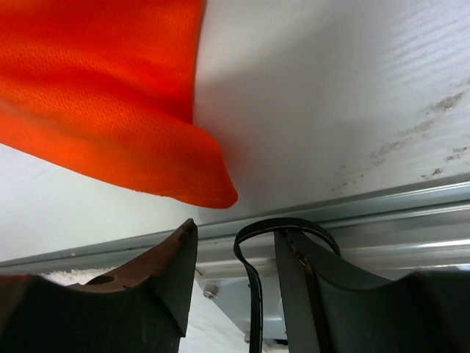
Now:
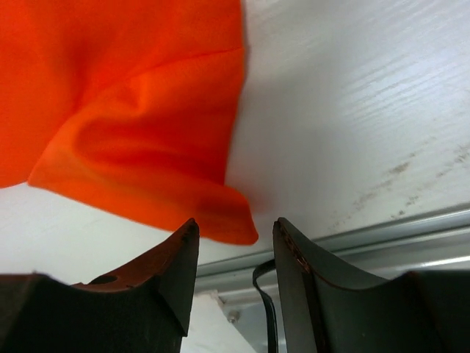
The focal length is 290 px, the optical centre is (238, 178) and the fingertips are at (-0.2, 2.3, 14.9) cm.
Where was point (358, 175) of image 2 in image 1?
[382, 112]
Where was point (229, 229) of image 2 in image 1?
[198, 186]
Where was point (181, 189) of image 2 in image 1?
[132, 128]
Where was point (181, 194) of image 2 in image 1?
[132, 135]
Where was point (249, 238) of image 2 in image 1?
[225, 199]
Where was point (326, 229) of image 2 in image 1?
[328, 191]
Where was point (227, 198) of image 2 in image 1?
[195, 143]
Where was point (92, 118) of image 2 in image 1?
out of view
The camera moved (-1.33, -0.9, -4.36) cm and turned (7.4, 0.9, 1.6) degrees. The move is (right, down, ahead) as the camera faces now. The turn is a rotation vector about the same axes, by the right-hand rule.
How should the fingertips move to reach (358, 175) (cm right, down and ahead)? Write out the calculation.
Match in image 1: (382, 112)
Lens distortion: small
With the camera's turn undone = (382, 112) rotated by (-7.4, -0.9, -1.6) degrees = (372, 147)
Parallax in y = 147 - 175 = -28 px
Pixels from centre = 147 - 178 = -31 px
Depth = (focal length * move down - pixels from centre * move ahead) / parallax = (290 * (-0.9) - (-31) * (-4.36)) / (-28) = (-261 - 135.16) / (-28) = -396.16 / (-28) = 14.1 cm
Right of the camera = (x - centre x) * depth / focal length = (358 - 238) * 14.1 / 290 = 5.8 cm
Down from the camera = (y - centre y) * depth / focal length = (175 - 178) * 14.1 / 290 = -0.1 cm
Offset = (right, down, depth) - fingertips = (5.8, -0.1, 14.1) - (-0.2, 2.3, 14.9) = (6.0, -2.4, -0.8) cm
Between the fingers? no
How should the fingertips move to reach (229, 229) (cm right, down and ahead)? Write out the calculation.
Match in image 1: (198, 186)
Lens distortion: small
With the camera's turn undone = (198, 186) rotated by (-7.4, -0.9, -1.6) degrees = (194, 225)
Parallax in x = 194 - 229 = -35 px
Pixels from centre = 194 - 238 = -44 px
Depth = (focal length * move right - pixels from centre * move ahead) / parallax = (290 * (-1.33) - (-44) * (-4.36)) / (-35) = (-385.7 - 191.84) / (-35) = -577.54 / (-35) = 16.5 cm
Right of the camera = (x - centre x) * depth / focal length = (229 - 238) * 16.5 / 290 = -0.5 cm
Down from the camera = (y - centre y) * depth / focal length = (229 - 178) * 16.5 / 290 = 2.9 cm
Offset = (right, down, depth) - fingertips = (-0.5, 2.9, 16.5) - (-0.2, 2.3, 14.9) = (-0.3, 0.6, 1.6) cm
Between the fingers? maybe
